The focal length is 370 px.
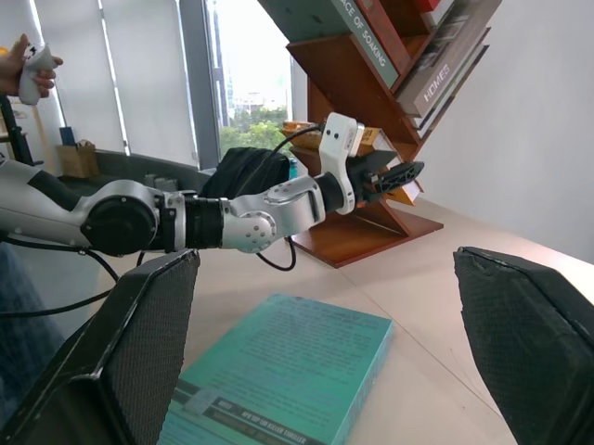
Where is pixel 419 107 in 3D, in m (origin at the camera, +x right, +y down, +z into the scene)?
(0.191, -0.174, 0.536)

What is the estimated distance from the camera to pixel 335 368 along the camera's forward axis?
0.350m

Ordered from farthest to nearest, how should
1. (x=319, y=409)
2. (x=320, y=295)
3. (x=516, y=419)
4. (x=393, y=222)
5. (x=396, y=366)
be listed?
(x=393, y=222) > (x=320, y=295) > (x=396, y=366) > (x=319, y=409) > (x=516, y=419)

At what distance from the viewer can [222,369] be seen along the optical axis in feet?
1.190

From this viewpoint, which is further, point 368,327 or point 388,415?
point 368,327

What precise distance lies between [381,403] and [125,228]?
292 mm

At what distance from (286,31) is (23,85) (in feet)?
2.173

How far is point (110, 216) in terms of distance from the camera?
336 millimetres

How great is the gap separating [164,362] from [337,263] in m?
0.527

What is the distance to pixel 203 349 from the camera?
1.392 ft

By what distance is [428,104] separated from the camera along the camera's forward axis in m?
0.544

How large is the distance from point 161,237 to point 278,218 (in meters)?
0.130

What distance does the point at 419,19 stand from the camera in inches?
21.22

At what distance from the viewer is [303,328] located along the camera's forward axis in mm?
410

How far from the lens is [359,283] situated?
542 millimetres

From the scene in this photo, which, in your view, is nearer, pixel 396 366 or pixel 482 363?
pixel 482 363

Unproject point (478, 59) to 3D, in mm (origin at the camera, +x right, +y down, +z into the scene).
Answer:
(305, -269, 585)
